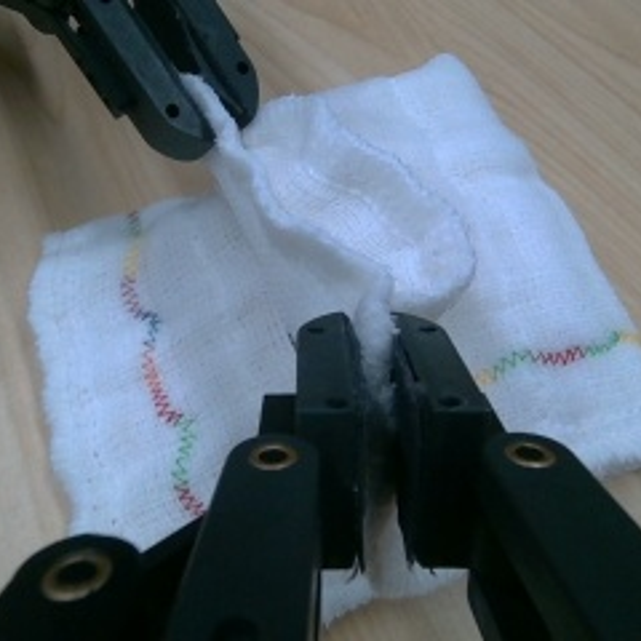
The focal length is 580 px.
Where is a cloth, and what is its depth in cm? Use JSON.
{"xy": [343, 174], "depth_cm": 12.9}
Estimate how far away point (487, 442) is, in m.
0.070
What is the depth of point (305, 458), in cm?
6.6
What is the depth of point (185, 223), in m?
0.177
